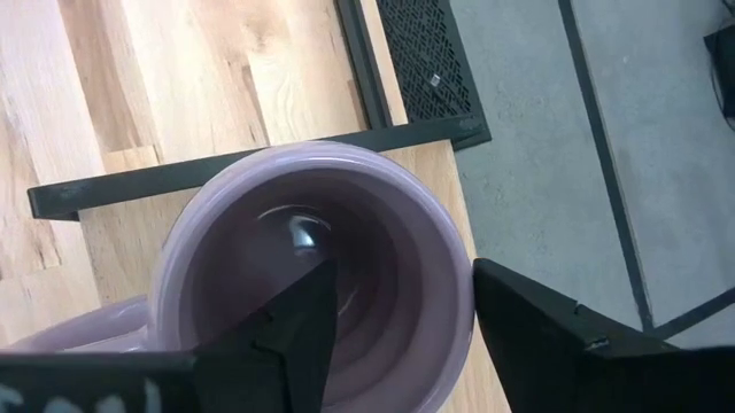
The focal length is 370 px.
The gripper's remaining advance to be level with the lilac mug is 2.8 cm.
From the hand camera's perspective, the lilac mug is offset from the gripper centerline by 1.2 cm up.
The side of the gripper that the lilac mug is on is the left.
